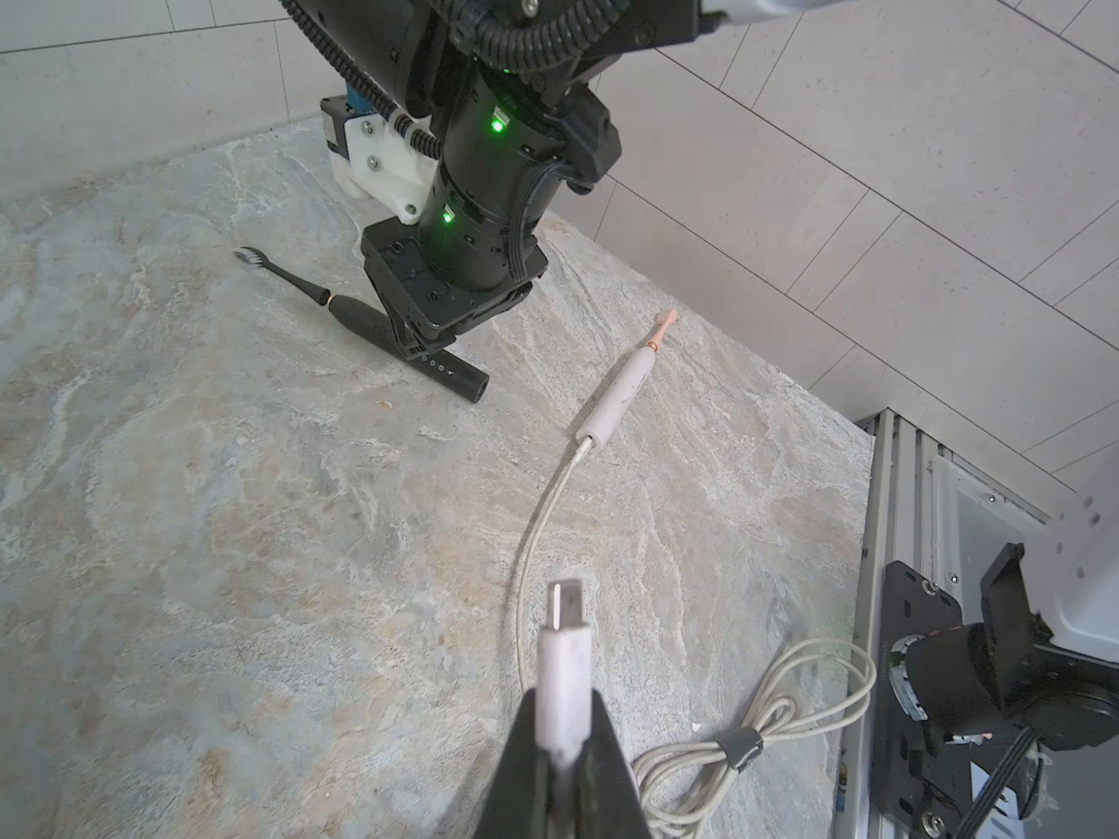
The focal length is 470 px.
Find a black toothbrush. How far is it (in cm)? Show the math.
Pixel: (448, 368)
Edge pixels: (238, 247), (484, 390)
Size in the image = √((484 - 238)² + (390 - 247)²) = 285 px
Physical size ≈ 23.0 cm
Distance = focal length × physical size / size in the image = 470 × 23.0 / 285 = 37.9 cm
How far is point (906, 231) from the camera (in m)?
0.447
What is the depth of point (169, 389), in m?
0.303
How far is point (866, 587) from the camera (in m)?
0.404
